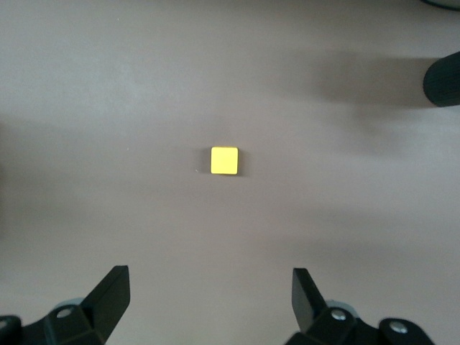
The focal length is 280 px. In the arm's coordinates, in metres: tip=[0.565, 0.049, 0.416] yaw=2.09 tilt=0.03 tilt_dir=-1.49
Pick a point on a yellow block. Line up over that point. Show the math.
Yellow block: pixel (224, 157)
Spot straight below the gripper: (230, 181)
Gap right in the picture ≈ -0.008 m
Gap up in the picture ≈ 0.052 m
Picture right, in the arm's axes = (cos(yaw), sin(yaw)) = (cos(2.09), sin(2.09)) = (-0.496, 0.868)
Picture up, in the arm's axes = (-sin(yaw), cos(yaw)) = (-0.868, -0.496)
Move = gap right × picture right + gap up × picture up = -0.008 × (-0.496, 0.868) + 0.052 × (-0.868, -0.496) = (-0.041, -0.033) m
New position = tip + move = (0.565, 0.049) + (-0.041, -0.033) = (0.524, 0.016) m
Length of the move = √((-0.041)² + (-0.033)²) = 0.053 m
Lined up before the move (within 0.02 m)? 0.053 ≥ 0.02, so no
